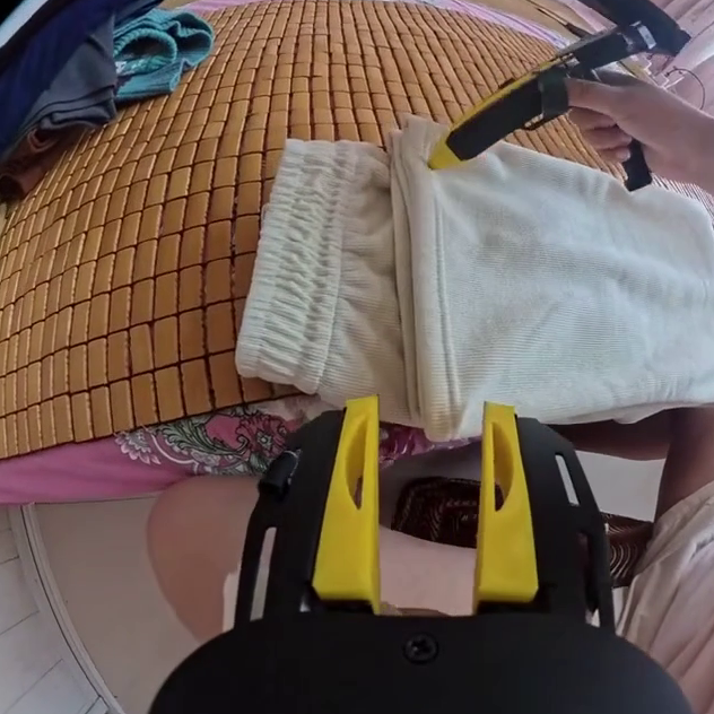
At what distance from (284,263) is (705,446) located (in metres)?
0.593

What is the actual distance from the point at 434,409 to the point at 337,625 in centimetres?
16.4

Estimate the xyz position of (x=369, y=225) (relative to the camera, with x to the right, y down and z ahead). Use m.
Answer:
(0.007, -0.102, 0.240)

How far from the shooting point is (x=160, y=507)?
25.2 cm

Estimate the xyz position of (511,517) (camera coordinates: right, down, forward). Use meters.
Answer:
(0.036, 0.039, 0.064)

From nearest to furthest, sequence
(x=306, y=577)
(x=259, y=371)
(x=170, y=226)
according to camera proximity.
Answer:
(x=306, y=577) < (x=259, y=371) < (x=170, y=226)

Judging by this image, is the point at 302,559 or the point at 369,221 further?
the point at 369,221

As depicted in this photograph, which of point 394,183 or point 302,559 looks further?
point 394,183

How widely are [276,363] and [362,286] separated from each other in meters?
0.080

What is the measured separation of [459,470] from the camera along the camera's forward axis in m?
0.809

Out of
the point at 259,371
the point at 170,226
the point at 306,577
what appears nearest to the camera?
the point at 306,577

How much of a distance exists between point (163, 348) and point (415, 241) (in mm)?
224

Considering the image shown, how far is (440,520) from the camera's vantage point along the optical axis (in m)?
0.545

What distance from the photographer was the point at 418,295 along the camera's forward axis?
215 millimetres

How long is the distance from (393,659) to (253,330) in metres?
0.187

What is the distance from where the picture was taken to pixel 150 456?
0.251 metres

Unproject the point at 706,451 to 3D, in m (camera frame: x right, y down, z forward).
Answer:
(0.507, 0.124, 0.258)

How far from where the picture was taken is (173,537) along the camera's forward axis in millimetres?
228

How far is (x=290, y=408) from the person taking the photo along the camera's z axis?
0.257m

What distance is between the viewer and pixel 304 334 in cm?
20.9

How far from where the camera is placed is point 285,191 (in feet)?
0.737

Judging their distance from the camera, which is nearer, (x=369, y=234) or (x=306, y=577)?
(x=306, y=577)

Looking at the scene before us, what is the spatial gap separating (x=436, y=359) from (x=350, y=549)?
6.07 inches
